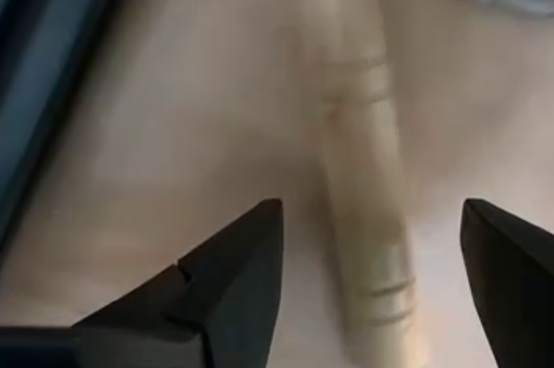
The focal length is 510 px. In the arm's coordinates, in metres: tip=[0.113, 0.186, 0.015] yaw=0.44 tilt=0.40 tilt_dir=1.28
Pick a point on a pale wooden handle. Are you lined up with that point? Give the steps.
Pale wooden handle: at (361, 211)
Where the gripper would land: (345, 209)
Offset right in the image: about 0.004 m
Offset up in the image: about 0.000 m
Image right, in the arm's axes = (cos(yaw), sin(yaw)) = (cos(0.44), sin(0.44)) = (0.905, 0.426)
Image up, in the arm's axes = (-sin(yaw), cos(yaw)) = (-0.426, 0.905)
Move = offset right * image right + offset up * image up = 0.004 * (0.905, 0.426) + 0.000 * (-0.426, 0.905) = (0.004, 0.002) m
Target = tip + move = (0.113, 0.186) + (0.004, 0.002) = (0.117, 0.188) m
Distance to move = sqrt(0.004^2 + 0.002^2) = 0.004 m
Lined up (within 0.02 m)? 0.004 < 0.02, so yes
